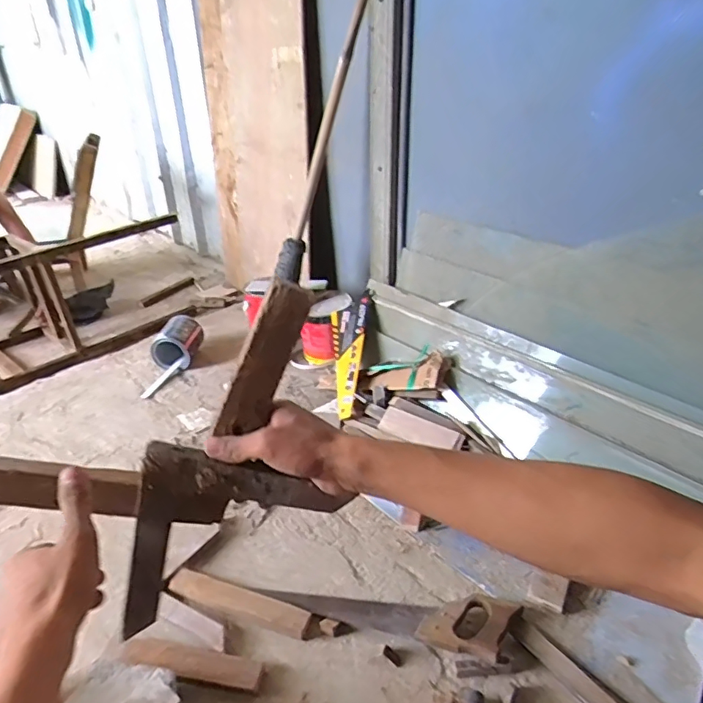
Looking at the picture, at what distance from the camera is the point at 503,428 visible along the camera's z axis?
1.07 metres

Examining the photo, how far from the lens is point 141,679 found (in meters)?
0.67

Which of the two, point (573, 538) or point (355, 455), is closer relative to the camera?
point (573, 538)

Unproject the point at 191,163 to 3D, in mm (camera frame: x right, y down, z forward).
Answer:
(-654, -771, 2124)

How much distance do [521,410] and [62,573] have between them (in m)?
0.88

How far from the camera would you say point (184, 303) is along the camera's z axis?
1904 millimetres

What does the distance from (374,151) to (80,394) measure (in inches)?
38.65

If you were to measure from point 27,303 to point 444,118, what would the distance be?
58.64 inches

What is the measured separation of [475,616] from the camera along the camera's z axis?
31.09 inches

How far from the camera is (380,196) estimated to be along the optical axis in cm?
130.5

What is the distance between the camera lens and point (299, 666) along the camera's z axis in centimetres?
74.0

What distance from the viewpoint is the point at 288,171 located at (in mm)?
1480

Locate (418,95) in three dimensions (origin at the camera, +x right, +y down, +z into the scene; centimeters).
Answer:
(17.7, -67.8, 137.6)

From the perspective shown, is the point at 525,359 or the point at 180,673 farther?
the point at 525,359

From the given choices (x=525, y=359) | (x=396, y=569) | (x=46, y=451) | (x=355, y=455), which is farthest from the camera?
(x=46, y=451)

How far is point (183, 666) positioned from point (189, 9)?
191.0cm

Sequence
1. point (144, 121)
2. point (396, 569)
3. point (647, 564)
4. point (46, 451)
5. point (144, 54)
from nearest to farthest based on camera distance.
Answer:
1. point (647, 564)
2. point (396, 569)
3. point (46, 451)
4. point (144, 54)
5. point (144, 121)

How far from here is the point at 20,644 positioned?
0.990 ft

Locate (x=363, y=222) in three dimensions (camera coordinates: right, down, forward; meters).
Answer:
(0.034, -0.352, 1.414)

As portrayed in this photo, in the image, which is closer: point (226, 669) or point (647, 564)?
point (647, 564)

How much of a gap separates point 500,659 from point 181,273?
185.1 cm

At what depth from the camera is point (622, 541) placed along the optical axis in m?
0.33

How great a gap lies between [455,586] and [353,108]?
1.07 meters
